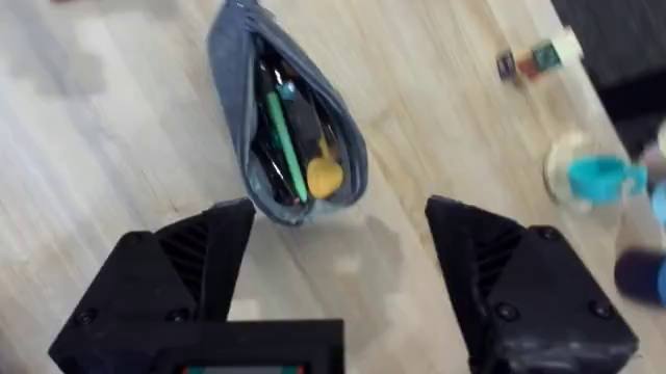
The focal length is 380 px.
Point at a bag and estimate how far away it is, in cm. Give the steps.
Location: (246, 32)
Endpoints: (228, 125), (331, 86)
Apparent span = √((331 - 228)² + (125 - 86)²) = 110 px
True span ≈ 10.0 cm
Depth = focal length · true span / apparent span = 380 · 10.0 / 110 = 34.5 cm
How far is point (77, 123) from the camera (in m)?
0.369
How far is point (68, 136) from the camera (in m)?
0.367
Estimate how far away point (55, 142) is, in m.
0.364
